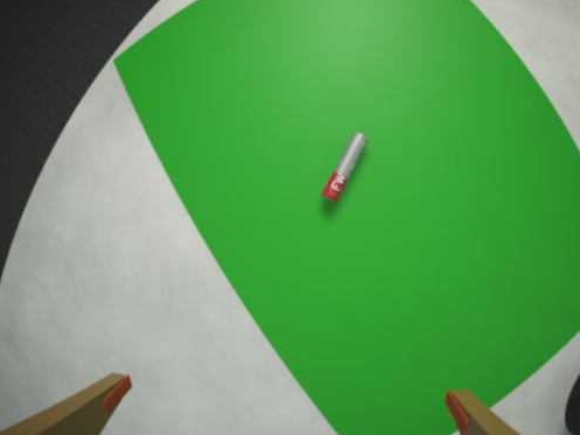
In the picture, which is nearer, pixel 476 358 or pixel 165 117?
pixel 476 358

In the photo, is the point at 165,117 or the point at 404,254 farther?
the point at 165,117

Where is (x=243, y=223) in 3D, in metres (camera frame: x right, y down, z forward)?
(-0.029, 0.004, 0.203)

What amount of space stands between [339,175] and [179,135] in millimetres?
113

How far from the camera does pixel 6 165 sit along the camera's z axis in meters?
1.328

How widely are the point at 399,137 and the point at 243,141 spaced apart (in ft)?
0.329

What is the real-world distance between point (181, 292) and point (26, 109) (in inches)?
75.39

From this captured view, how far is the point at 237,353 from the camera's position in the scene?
0.652 feet

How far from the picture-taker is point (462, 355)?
0.593ft

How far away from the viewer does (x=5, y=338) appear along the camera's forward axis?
22.7 cm

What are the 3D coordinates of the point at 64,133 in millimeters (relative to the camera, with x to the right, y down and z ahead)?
(-193, -74, 229)

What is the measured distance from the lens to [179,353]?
20.3 centimetres

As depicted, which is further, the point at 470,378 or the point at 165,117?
the point at 165,117

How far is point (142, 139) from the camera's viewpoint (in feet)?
0.714

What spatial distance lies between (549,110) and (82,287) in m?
0.384

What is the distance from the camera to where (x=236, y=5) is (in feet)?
0.713

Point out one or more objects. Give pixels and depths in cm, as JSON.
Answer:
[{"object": "battery", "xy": [344, 167], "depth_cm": 18.8}]

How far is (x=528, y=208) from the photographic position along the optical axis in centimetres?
18.2
